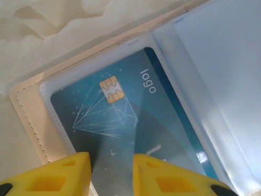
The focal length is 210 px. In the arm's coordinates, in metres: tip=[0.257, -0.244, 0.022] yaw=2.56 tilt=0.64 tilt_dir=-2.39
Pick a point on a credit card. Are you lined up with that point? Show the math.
Credit card: pixel (118, 113)
Where the gripper would land if it went straight down: (110, 163)
Gap right in the picture ≈ 0.003 m
Gap up in the picture ≈ 0.023 m
Picture right, in the arm's axes = (cos(yaw), sin(yaw)) = (cos(2.56), sin(2.56)) = (-0.836, 0.549)
Picture up, in the arm's axes = (-sin(yaw), cos(yaw)) = (-0.549, -0.836)
Move = gap right × picture right + gap up × picture up = 0.003 × (-0.836, 0.549) + 0.023 × (-0.549, -0.836) = (-0.015, -0.018) m
New position = tip + move = (0.257, -0.244) + (-0.015, -0.018) = (0.242, -0.262) m
Length of the move = √((-0.015)² + (-0.018)²) = 0.023 m
Lined up (within 0.02 m)? 0.023 ≥ 0.02, so no
